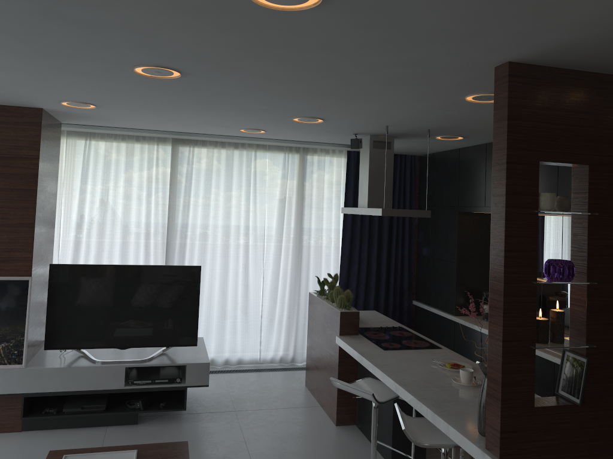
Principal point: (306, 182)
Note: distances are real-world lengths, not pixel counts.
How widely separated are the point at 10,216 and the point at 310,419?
301 centimetres

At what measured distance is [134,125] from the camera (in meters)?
4.99

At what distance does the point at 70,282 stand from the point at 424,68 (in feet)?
11.2

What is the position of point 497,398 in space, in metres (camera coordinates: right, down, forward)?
(0.86, 0.98, 2.38)

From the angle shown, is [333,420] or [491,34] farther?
[333,420]

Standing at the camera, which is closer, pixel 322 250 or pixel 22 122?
pixel 22 122

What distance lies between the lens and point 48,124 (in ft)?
14.7

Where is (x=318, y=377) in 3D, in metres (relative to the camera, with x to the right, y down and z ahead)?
(0.11, 1.87, 5.05)

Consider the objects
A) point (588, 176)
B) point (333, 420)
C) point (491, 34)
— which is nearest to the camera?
point (491, 34)

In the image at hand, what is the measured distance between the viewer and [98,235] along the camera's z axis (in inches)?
225

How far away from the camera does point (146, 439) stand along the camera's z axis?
408cm

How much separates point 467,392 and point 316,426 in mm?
1734

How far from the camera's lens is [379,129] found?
15.3 feet

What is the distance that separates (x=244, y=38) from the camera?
7.43 feet

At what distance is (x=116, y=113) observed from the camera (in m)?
4.34

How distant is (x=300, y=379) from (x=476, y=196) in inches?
105

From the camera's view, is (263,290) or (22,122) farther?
(263,290)

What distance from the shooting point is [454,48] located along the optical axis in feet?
7.47

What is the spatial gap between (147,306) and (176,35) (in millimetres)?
2949

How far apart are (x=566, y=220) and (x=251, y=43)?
12.0 ft

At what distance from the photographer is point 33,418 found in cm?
410

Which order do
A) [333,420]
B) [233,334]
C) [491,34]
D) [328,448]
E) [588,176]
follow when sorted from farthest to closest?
[233,334] > [333,420] > [328,448] > [588,176] > [491,34]

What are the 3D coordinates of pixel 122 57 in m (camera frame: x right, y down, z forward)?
(-0.92, -0.63, 2.65)
